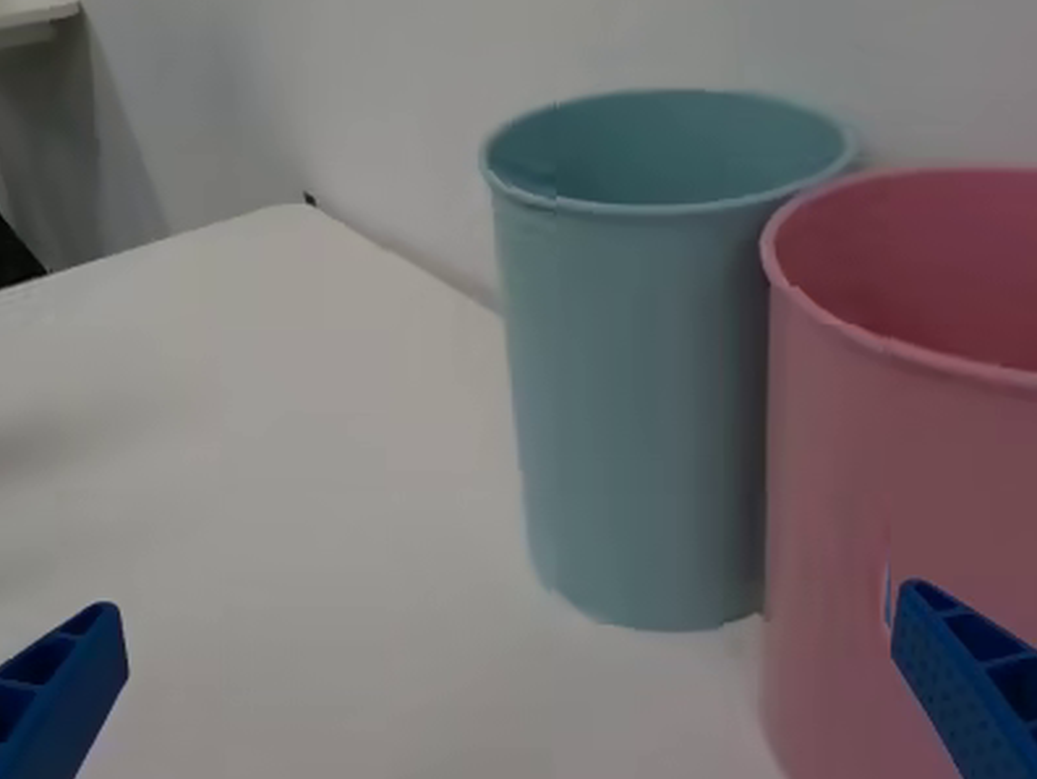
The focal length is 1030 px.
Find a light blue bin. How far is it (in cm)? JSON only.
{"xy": [633, 291], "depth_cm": 40.3}
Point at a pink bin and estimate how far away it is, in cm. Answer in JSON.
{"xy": [978, 385], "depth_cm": 27.5}
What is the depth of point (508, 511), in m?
0.587
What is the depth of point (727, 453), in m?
0.440
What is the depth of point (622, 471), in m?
0.452
